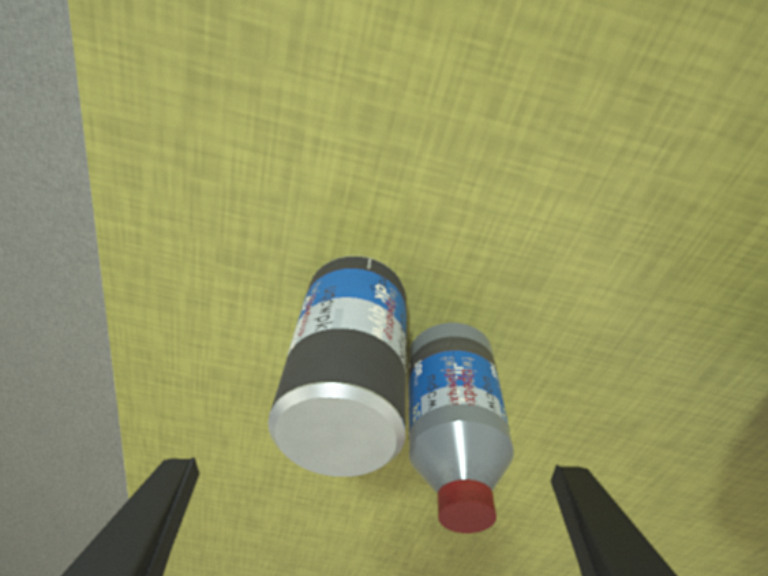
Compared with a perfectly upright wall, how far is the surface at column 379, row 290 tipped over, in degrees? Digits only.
0

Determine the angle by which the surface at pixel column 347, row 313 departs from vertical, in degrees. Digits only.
0

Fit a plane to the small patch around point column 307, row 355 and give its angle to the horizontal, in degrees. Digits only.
90

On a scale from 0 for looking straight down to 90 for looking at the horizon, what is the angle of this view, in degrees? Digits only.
33

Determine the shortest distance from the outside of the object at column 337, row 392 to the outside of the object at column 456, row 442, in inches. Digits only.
0.8

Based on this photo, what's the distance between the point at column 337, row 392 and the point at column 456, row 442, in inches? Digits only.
3.4

